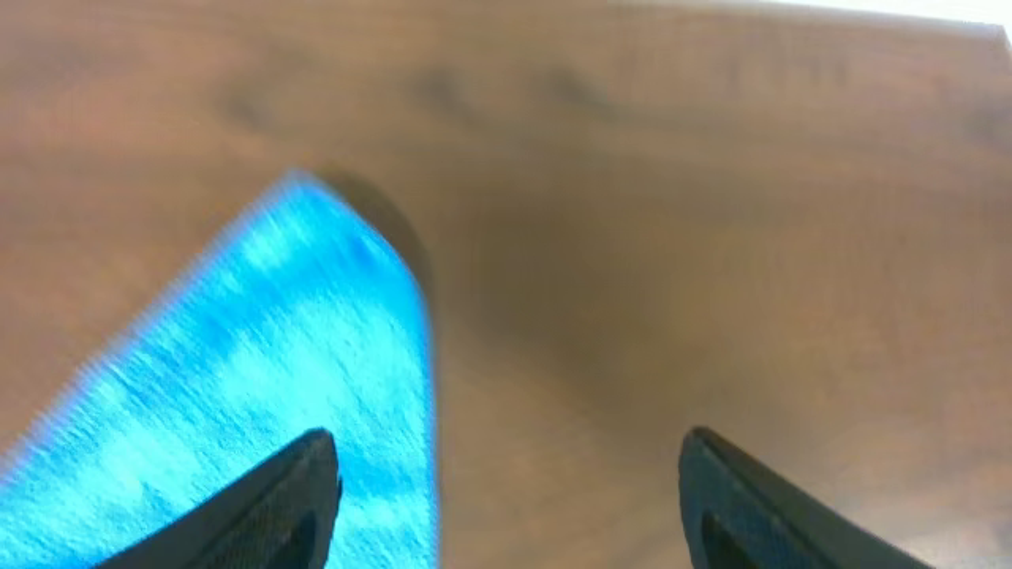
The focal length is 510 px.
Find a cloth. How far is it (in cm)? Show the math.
Location: (275, 350)
Endpoints: (81, 371), (430, 371)
Span in pixels = 430 - 81 = 349 px
True span: about 13.7 cm
Depth = focal length * true span / span in pixels = 510 * 13.7 / 349 = 20.0 cm
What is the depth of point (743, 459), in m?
0.077
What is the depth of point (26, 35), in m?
0.228
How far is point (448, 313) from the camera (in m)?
0.240
